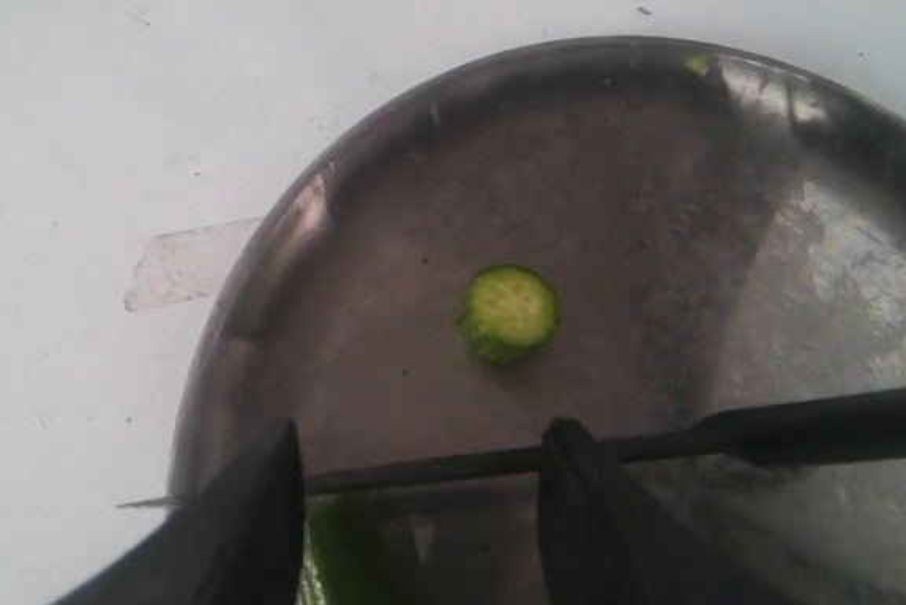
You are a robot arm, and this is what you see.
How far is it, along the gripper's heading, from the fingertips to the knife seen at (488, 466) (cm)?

6.6

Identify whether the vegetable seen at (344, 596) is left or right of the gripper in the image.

left

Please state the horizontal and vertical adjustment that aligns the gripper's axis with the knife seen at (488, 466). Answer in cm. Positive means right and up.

(1.7, -4.4)

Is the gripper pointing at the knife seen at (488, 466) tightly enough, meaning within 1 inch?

Nope.

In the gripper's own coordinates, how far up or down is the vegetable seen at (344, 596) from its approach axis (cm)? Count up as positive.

-5.4

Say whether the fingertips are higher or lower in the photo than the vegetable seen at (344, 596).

Higher.

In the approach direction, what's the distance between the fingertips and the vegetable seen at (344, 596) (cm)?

3.3

